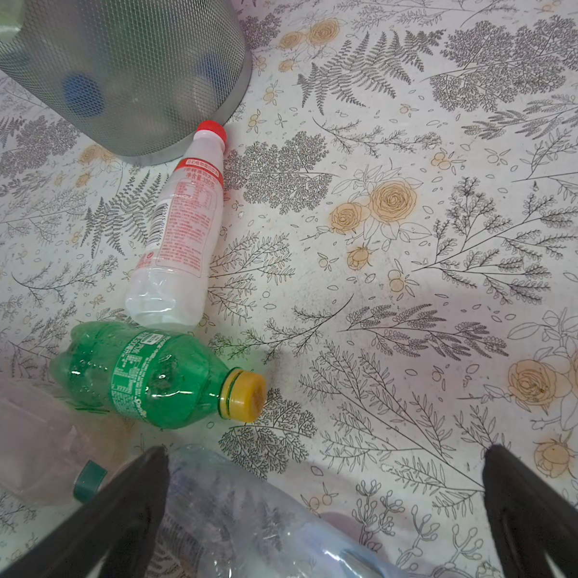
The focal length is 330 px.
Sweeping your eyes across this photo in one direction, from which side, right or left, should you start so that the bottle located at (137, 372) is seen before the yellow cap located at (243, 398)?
left
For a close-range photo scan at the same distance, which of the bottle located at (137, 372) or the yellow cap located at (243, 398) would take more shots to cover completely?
the bottle
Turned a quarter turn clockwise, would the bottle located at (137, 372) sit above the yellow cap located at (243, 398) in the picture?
yes
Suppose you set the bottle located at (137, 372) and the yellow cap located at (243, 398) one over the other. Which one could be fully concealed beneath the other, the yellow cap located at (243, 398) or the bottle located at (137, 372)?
the yellow cap
